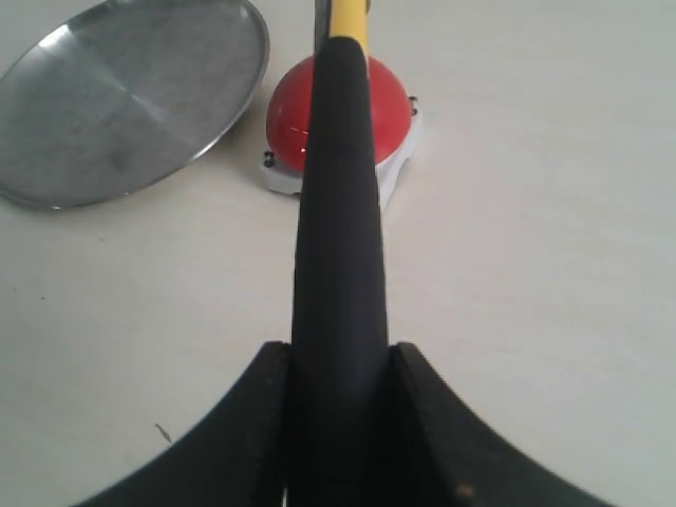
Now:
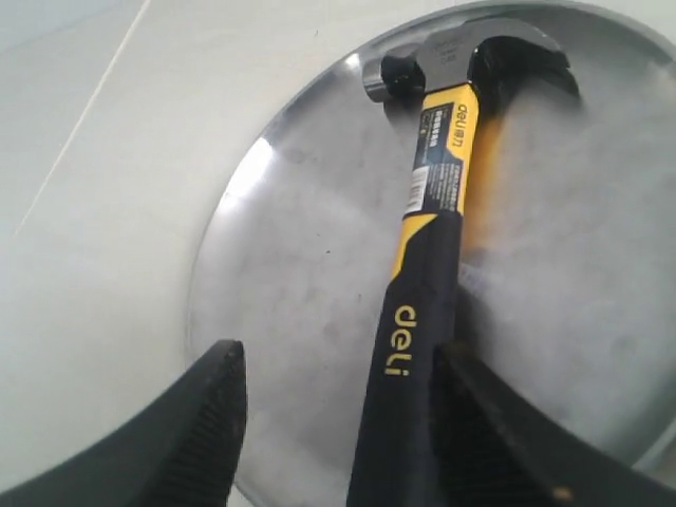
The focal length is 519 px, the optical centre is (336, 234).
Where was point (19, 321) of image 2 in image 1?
out of view
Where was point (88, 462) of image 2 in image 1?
on the gripper
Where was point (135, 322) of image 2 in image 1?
out of view
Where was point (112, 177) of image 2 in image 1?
out of view
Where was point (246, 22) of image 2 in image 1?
out of view
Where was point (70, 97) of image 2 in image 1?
out of view
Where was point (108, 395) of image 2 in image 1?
out of view
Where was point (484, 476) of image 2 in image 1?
on the gripper
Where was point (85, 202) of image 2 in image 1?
out of view
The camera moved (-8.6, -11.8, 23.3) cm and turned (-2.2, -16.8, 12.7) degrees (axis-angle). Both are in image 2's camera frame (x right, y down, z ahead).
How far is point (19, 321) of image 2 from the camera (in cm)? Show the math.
Match in image 1: out of view, so can't triangulate
Depth by eye ≈ 41.1 cm
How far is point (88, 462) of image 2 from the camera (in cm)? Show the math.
Match in image 1: it moves with the camera, so can't triangulate
Depth by eye ≈ 7.0 cm
